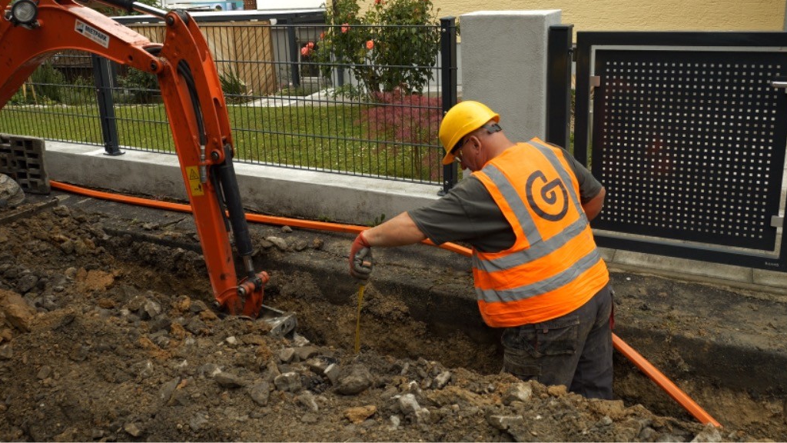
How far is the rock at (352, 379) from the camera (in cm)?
408.2
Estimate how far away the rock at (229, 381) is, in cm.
411.3
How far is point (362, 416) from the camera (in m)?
3.77
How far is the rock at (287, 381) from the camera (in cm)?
411.3
